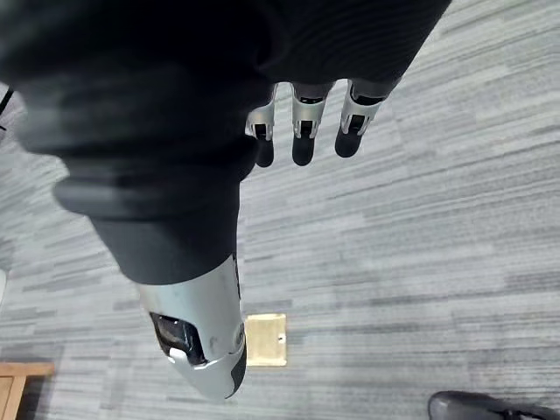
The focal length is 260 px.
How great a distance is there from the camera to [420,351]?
507 mm

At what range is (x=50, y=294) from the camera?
1.073 meters

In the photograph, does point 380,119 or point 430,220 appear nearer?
point 430,220

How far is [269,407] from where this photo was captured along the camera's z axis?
0.581m

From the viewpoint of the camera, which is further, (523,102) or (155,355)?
(155,355)

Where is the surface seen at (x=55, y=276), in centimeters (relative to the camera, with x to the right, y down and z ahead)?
(-91.3, 24.5, 111.1)

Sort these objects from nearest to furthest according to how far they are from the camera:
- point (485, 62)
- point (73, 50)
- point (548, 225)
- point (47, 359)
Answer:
1. point (73, 50)
2. point (548, 225)
3. point (485, 62)
4. point (47, 359)

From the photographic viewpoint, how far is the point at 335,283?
2.036ft

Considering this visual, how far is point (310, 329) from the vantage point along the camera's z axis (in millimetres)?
605

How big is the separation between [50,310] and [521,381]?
143.1cm

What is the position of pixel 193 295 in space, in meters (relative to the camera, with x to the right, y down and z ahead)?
(-0.018, 0.018, 0.061)

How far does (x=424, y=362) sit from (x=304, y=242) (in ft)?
1.154

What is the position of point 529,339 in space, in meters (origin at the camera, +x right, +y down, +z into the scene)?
(0.448, 0.211, 0.448)

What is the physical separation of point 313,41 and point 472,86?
2.732 feet

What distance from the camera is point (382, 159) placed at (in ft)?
2.260

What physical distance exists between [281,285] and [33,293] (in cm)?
115.6

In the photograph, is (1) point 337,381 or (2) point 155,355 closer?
(1) point 337,381

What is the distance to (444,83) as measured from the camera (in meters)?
0.695

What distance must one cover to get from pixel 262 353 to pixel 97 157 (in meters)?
0.676

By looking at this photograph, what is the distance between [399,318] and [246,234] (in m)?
0.446

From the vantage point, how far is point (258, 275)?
71.4cm

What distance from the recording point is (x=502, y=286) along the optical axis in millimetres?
490

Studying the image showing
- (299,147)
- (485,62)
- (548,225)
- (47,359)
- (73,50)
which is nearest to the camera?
(73,50)
